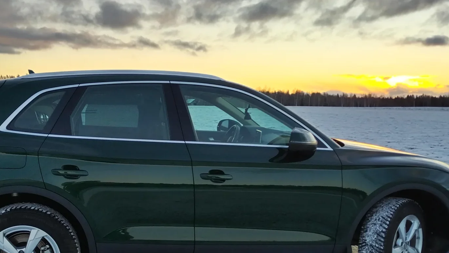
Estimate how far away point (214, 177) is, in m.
3.241
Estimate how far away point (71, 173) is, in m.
3.067
